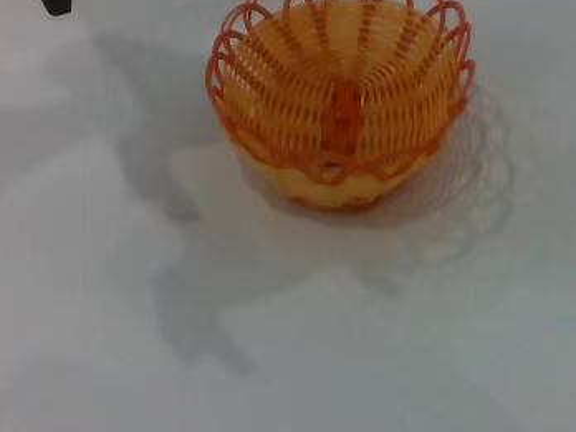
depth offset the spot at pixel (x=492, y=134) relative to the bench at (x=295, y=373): 0.114 m
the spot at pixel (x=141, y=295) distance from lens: 0.417 m
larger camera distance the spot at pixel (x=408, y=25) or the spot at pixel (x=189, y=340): The spot at pixel (x=408, y=25)
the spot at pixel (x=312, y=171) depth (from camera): 0.424 m
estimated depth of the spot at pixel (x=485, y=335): 0.385 m
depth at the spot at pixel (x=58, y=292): 0.422 m
